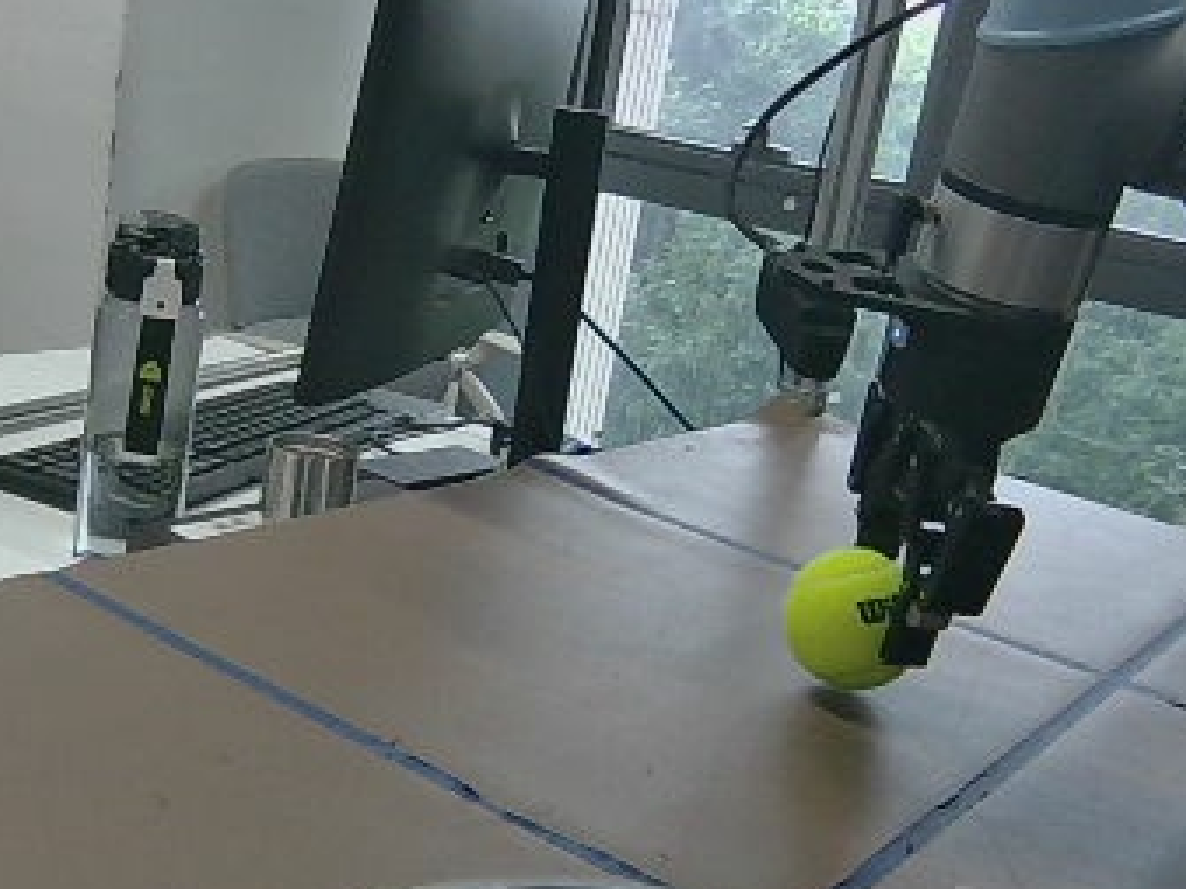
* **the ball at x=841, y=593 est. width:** 5cm
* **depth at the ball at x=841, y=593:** 77cm
